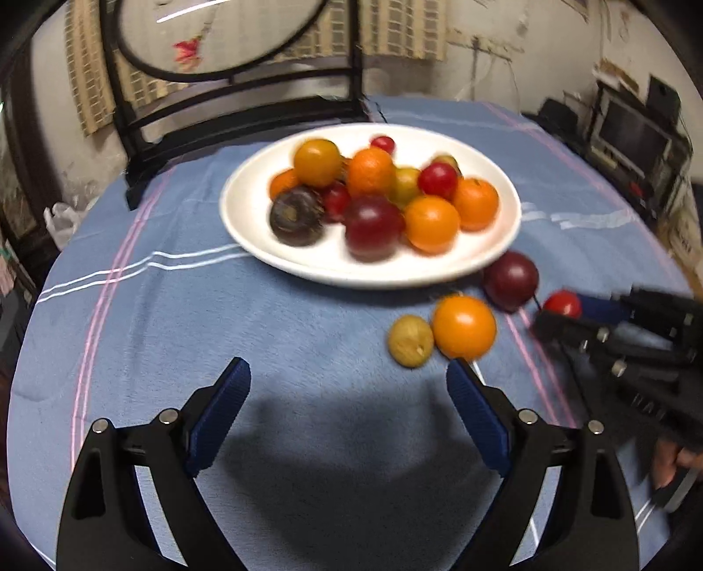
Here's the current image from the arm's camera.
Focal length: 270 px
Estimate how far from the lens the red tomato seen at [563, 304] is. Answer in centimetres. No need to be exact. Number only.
13
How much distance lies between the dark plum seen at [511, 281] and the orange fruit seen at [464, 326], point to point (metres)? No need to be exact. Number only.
0.05
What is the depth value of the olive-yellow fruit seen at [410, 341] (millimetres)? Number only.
131
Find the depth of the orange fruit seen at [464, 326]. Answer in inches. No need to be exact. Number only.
5
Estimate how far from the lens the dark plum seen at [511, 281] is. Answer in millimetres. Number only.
141
